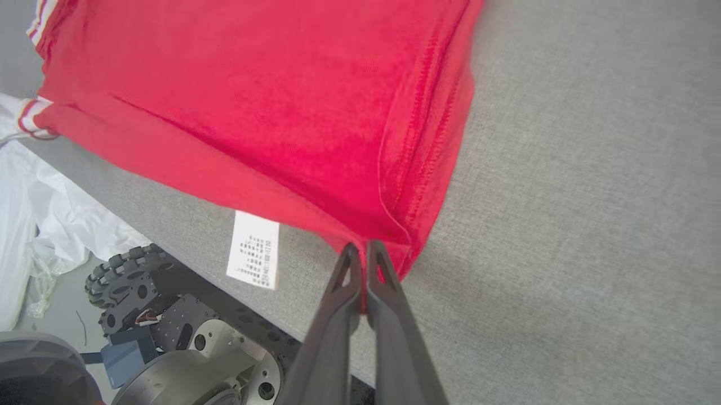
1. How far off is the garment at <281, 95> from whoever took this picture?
17.2 cm
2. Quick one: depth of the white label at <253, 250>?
18.2 cm
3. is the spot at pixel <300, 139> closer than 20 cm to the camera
yep
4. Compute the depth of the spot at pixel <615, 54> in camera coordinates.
12.3 cm
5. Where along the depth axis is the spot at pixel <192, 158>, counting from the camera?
18.2 cm
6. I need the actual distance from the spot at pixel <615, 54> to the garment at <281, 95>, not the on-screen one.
17.3 cm
